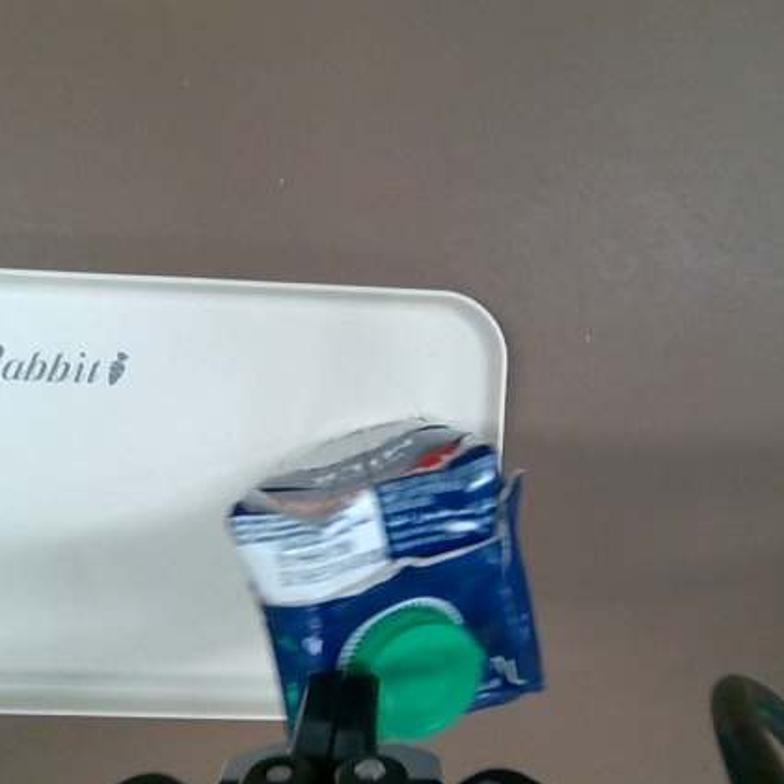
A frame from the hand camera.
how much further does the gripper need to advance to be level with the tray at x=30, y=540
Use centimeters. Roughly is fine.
20
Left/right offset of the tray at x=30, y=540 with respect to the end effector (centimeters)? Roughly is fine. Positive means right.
-17
